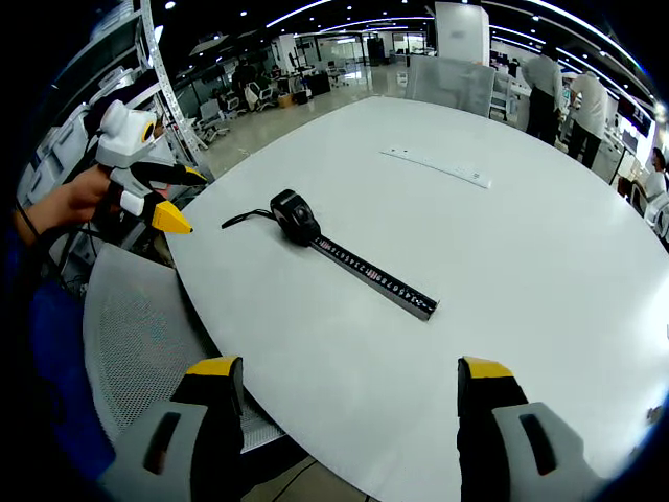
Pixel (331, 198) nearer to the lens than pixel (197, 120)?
yes
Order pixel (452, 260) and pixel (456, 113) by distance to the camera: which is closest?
pixel (452, 260)
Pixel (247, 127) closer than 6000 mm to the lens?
yes
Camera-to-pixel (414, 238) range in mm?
about 354 mm
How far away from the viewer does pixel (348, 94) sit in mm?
about 3877 mm
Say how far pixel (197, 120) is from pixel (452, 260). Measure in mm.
about 5834 mm
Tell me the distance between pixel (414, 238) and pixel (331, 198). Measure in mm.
about 195 mm
